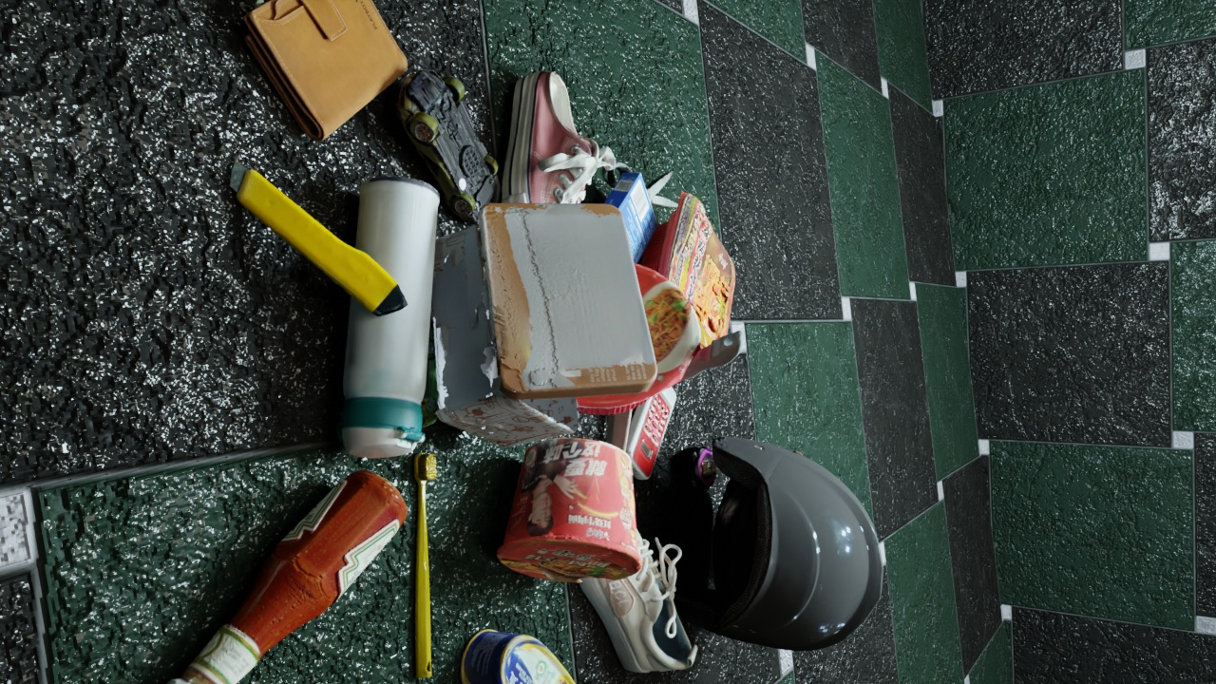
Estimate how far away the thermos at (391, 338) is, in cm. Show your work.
Edges: (398, 179), (379, 459)
Actual size across the view: about 22.9 cm
Apparent size = sqrt((398 - 379)^2 + (459 - 179)^2) = 281 px
Focal length: about 870 px
Depth = focal length * actual size / apparent size = 870 * 22.9 / 281 = 70.9 cm
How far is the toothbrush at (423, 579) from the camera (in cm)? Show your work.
Edges: (424, 453), (424, 678)
Actual size across the view: about 19.4 cm
Apparent size = 678 - 453 = 225 px
Depth = focal length * actual size / apparent size = 870 * 19.4 / 225 = 75.0 cm
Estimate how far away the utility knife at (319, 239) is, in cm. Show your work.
Edges: (232, 169), (400, 309)
Actual size across the view: about 16.6 cm
Apparent size = sqrt((400 - 232)^2 + (309 - 169)^2) = 219 px
Depth = focal length * actual size / apparent size = 870 * 16.6 / 219 = 65.9 cm
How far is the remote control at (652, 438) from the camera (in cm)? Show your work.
Edges: (667, 388), (636, 478)
Actual size across the view: about 11.8 cm
Apparent size = sqrt((667 - 636)^2 + (478 - 388)^2) = 95 px
Depth = focal length * actual size / apparent size = 870 * 11.8 / 95 = 108.1 cm
